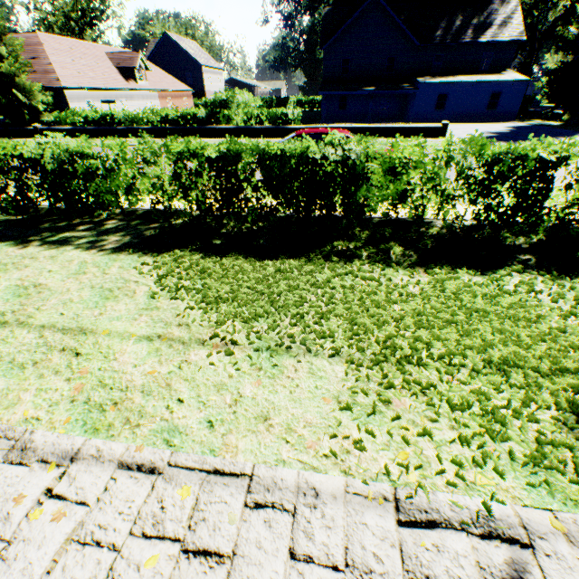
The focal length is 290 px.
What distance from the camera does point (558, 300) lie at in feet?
13.6

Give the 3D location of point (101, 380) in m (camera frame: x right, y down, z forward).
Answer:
(-2.07, 1.00, 3.19)

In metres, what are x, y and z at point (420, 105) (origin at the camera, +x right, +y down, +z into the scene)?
(13.69, -19.28, 30.31)

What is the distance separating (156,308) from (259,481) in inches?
113

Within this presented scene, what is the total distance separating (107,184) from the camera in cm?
645

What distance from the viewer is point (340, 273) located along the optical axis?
16.1 ft

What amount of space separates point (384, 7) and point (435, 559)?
43124 mm

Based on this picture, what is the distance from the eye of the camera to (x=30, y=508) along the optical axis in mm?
2193

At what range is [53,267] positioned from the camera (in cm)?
538

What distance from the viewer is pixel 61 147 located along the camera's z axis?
6.46m

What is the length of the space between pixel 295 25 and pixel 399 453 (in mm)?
94266

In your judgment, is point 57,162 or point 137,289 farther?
point 57,162

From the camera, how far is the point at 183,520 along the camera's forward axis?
83.4 inches

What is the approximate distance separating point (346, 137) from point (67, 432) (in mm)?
9247

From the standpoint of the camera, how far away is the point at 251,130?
803 inches

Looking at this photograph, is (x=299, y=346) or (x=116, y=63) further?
(x=116, y=63)

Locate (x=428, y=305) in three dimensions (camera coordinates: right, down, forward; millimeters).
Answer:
(1981, 226, 4129)

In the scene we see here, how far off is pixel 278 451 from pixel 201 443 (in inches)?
27.4

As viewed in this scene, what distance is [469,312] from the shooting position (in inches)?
155

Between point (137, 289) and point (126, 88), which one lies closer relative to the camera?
point (137, 289)

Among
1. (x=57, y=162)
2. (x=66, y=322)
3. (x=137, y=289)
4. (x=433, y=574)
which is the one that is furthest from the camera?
(x=57, y=162)

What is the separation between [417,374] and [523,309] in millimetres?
2125

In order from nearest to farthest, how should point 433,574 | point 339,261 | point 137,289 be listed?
1. point 433,574
2. point 137,289
3. point 339,261
